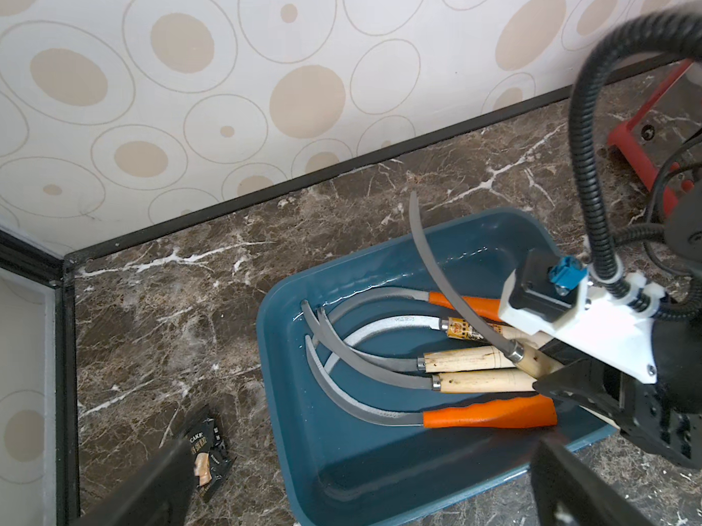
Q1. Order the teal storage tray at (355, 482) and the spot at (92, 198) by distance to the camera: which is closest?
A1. the teal storage tray at (355, 482)

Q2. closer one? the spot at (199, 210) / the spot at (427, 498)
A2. the spot at (427, 498)

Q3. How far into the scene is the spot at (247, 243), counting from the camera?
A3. ~49.9 cm

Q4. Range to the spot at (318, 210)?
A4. ~51.2 cm

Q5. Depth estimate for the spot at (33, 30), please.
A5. ~30.8 cm

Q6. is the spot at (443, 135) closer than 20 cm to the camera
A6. nope

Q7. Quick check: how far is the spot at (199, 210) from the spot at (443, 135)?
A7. ~40.6 cm

